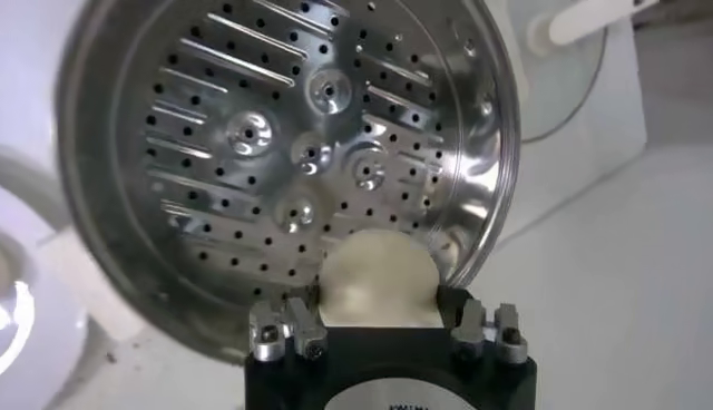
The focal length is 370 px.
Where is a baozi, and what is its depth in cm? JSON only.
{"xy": [374, 279], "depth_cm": 22.1}
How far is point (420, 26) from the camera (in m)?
0.304
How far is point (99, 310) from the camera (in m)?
0.230
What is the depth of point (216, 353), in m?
0.229
